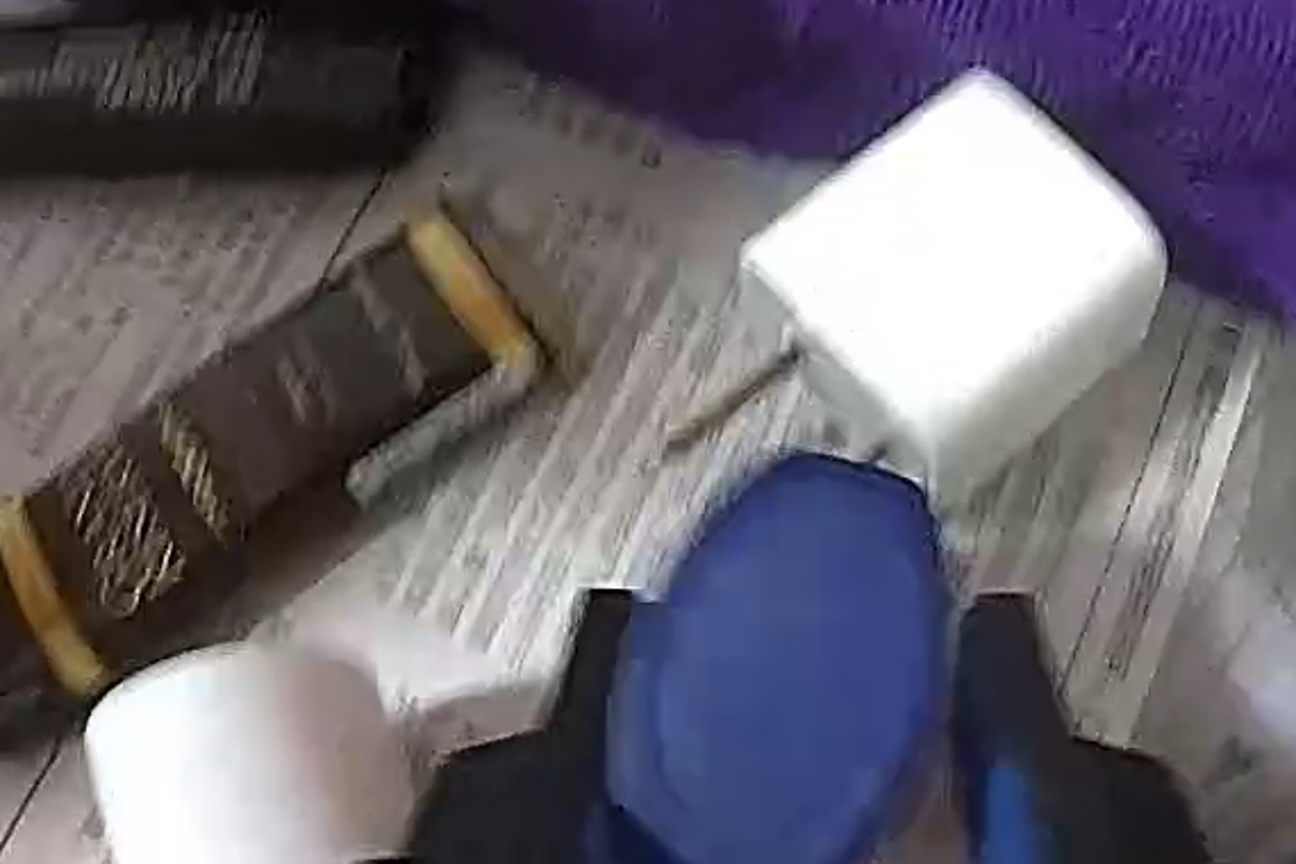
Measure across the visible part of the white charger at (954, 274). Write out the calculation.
True size ≈ 2.9 cm
Edges: (861, 153), (1066, 418)
Size in pixels = √((1066 - 861)² + (418 - 153)²) = 335 px
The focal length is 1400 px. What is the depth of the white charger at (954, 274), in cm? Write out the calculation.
Distance = focal length · true size / size in pixels = 1400 · 2.9 / 335 = 12.1 cm
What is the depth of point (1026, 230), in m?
0.120
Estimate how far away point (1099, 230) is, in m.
0.119
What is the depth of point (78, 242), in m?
0.156
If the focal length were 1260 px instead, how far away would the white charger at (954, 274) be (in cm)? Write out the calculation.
Distance = focal length · true size / size in pixels = 1260 · 2.9 / 335 = 10.9 cm
